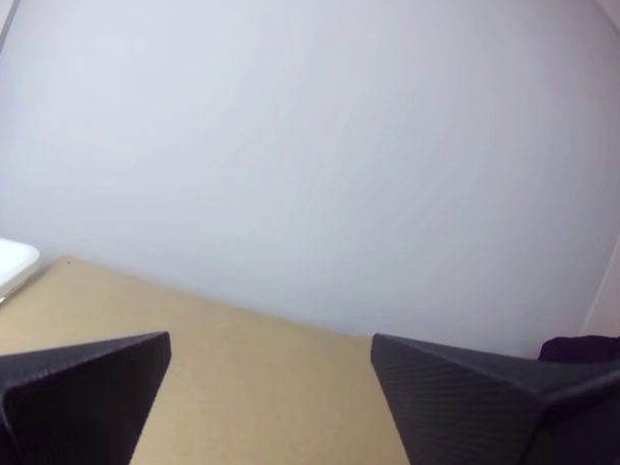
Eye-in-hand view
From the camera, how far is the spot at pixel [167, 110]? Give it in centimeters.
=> 58.1 centimeters.
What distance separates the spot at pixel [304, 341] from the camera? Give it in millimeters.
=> 523 millimeters.
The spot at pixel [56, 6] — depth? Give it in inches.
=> 18.8 inches.
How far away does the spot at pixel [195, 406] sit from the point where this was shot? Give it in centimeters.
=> 30.3 centimeters.
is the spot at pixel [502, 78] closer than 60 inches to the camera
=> Yes.
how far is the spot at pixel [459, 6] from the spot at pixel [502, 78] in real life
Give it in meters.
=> 0.186 meters.
